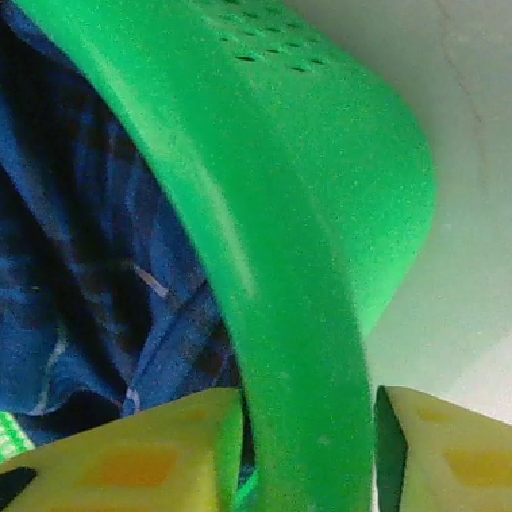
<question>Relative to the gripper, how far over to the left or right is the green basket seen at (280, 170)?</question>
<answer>0.4 cm left</answer>
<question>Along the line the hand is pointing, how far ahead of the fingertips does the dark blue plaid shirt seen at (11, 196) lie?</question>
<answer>10.6 cm</answer>
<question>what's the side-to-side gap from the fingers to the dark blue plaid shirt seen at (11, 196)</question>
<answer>10.9 cm left</answer>
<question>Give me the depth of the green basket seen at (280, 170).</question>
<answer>6.2 cm</answer>
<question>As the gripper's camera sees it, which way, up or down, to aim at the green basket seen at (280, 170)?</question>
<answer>up</answer>
